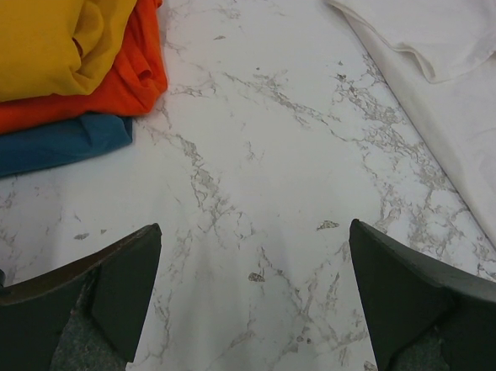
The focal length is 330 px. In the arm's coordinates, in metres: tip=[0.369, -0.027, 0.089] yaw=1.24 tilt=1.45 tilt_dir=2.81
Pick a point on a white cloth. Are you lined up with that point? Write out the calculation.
White cloth: pixel (452, 27)
Where the gripper would land if lowered straight down: (259, 283)
Gap right in the image ≈ 0.199 m
Gap up in the image ≈ 0.252 m
Image right, in the arm's axes = (cos(yaw), sin(yaw)) = (cos(1.24), sin(1.24)) = (0.325, 0.946)
Image up, in the arm's axes = (-sin(yaw), cos(yaw)) = (-0.946, 0.325)
Move = gap right × image right + gap up × image up = 0.199 × (0.325, 0.946) + 0.252 × (-0.946, 0.325) = (-0.174, 0.270) m
New position = tip + move = (0.369, -0.027) + (-0.174, 0.270) = (0.195, 0.243) m
Length of the move = √((-0.174)² + 0.270²) = 0.321 m
Lined up (within 0.02 m)? 0.321 ≥ 0.02, so no
